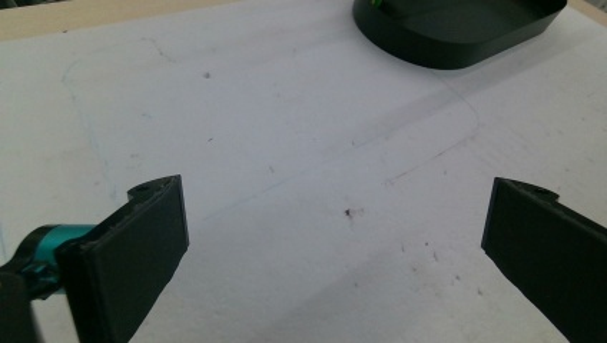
Find which of the surface at column 375, row 317 and the surface at column 361, row 172 lies farther from the camera.
(a) the surface at column 361, row 172 (b) the surface at column 375, row 317
Answer: (a)
Tell me if the surface at column 70, row 165 is beyond 40 cm from the camera.
(a) No (b) Yes
Answer: (a)
What's the depth of the surface at column 272, row 169 in this frame?
(a) 33.9 cm (b) 20.7 cm
Answer: (b)
